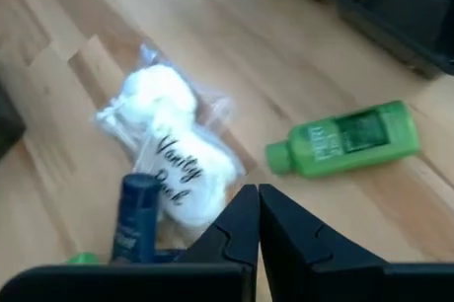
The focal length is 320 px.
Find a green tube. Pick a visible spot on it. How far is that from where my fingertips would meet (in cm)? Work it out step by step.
Where the fingertips would meet: at (262, 195), depth ≈ 10.9 cm
Green tube: at (368, 136), depth ≈ 20.4 cm
Forward = object depth - fingertip depth = 20.4 - 10.9 = 9.5 cm
Right of the fingertips ≈ 7.7 cm
Down from the fingertips ≈ -2.1 cm
Distance = √(forward² + right² + down²) = √(9.5² + 7.7² + (-2.1)²) = 12.4 cm
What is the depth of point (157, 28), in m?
0.315
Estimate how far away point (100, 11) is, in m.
0.346
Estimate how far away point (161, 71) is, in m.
0.274
